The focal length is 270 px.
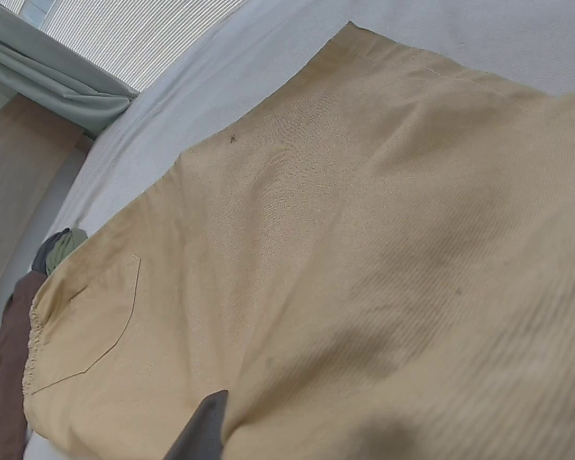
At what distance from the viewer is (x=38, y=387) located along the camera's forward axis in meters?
0.146

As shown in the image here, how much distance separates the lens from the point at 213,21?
0.963 metres

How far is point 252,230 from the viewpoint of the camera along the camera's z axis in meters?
0.133

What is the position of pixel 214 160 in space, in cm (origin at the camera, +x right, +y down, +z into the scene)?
(-4.7, -4.6, 17.3)

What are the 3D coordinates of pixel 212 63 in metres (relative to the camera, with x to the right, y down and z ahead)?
(-0.130, -0.321, 0.469)

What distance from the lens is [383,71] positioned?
0.467 feet

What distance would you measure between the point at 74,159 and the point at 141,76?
19.35 inches

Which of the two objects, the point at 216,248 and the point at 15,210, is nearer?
the point at 216,248

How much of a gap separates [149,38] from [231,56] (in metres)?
0.872

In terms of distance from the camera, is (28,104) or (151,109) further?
(28,104)

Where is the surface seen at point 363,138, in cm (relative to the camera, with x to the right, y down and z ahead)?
(3.7, -4.4, 13.0)

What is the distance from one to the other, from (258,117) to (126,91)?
3.939 ft

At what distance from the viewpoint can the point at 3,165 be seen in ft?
2.278

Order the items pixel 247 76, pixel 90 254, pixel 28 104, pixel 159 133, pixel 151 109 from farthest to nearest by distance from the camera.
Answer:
pixel 28 104 > pixel 151 109 > pixel 159 133 > pixel 247 76 > pixel 90 254

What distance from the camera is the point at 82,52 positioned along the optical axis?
2.795 feet

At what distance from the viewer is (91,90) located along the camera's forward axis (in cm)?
92.4

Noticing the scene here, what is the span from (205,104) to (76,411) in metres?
0.373

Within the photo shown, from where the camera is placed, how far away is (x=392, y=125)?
0.403 ft

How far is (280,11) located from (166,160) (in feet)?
1.118

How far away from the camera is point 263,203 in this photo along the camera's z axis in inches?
5.38

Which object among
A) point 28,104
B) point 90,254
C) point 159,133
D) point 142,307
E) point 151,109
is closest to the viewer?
point 142,307

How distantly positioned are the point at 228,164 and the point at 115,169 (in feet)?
1.547

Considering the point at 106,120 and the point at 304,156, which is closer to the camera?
the point at 304,156
